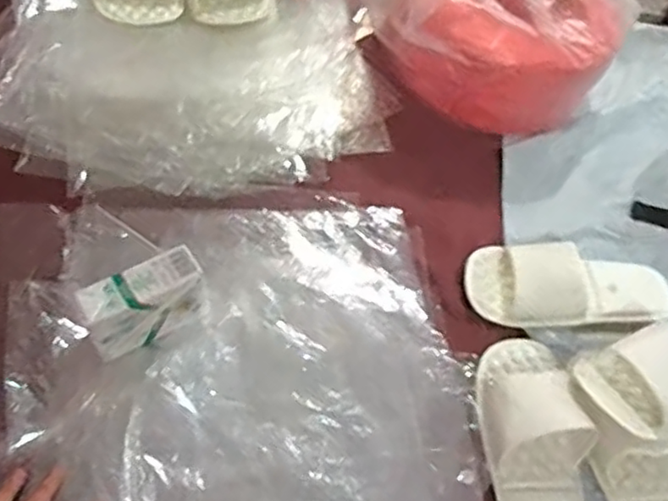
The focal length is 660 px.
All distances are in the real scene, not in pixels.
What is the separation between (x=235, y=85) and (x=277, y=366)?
13.00 inches

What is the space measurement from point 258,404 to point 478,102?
45.4cm

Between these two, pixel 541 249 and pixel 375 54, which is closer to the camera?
pixel 541 249

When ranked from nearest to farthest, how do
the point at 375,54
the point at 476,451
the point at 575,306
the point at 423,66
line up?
the point at 476,451
the point at 575,306
the point at 423,66
the point at 375,54

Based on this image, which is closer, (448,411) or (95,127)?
(448,411)

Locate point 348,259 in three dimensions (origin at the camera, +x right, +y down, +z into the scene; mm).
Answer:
(15, 9, 685)

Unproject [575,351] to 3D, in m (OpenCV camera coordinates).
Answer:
(0.248, 0.104, 0.680)

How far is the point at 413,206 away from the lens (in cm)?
74.9

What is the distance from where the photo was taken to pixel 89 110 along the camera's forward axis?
70.7 centimetres

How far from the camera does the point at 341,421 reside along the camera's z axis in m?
0.597

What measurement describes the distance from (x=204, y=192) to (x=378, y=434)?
0.310 metres

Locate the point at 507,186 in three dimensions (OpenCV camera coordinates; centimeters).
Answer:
(20.7, -7.6, 78.8)

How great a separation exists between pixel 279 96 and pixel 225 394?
0.345m

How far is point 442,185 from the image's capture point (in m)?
0.770

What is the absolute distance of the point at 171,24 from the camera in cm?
80.9

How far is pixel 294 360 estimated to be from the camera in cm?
61.5

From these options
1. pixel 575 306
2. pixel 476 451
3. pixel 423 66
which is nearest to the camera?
pixel 476 451

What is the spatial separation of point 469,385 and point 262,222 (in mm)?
267

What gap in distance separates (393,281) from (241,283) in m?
0.156

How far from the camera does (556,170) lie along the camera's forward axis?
81.1 cm

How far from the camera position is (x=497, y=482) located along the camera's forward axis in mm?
596

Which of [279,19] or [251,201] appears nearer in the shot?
[251,201]

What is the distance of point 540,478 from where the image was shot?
1.991ft
